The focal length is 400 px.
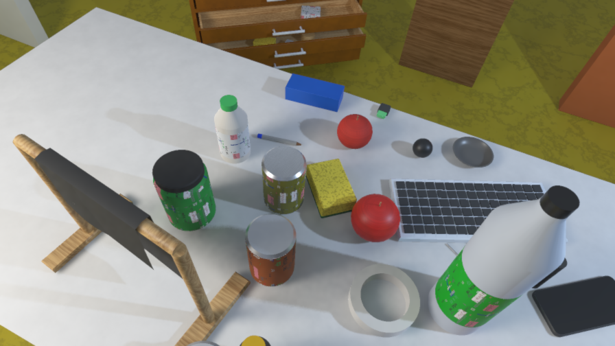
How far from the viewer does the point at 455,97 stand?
1.92 m

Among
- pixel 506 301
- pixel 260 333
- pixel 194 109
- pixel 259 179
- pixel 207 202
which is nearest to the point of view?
pixel 506 301

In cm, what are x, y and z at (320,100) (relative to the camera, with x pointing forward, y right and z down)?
(88.4, 2.9, -15.9)

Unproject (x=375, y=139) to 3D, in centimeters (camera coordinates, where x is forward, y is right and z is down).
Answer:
(85.2, 14.3, -7.1)

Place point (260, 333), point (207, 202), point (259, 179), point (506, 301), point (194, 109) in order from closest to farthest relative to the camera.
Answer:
point (506, 301) < point (260, 333) < point (207, 202) < point (259, 179) < point (194, 109)

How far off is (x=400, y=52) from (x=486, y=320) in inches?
69.91

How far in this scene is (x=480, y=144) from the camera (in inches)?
33.26

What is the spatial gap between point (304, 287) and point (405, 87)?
1.50 metres

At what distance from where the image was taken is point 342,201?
2.322ft

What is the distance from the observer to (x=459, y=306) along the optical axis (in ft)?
1.81

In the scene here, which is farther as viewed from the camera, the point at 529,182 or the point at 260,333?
the point at 529,182

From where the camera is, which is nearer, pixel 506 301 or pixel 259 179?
pixel 506 301

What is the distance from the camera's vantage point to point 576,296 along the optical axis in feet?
2.14

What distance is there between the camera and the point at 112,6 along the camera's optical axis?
2.23m

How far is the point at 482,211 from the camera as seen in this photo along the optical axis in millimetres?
736

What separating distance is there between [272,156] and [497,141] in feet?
4.61

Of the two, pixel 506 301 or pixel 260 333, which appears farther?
pixel 260 333

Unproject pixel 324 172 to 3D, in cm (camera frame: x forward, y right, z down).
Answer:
(74.5, 3.1, -0.1)

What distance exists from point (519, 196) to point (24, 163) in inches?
37.15

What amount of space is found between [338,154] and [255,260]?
0.33 meters

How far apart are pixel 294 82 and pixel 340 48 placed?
962 millimetres

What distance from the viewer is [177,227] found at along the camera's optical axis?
68.9 centimetres

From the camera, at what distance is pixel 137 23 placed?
1.06 meters
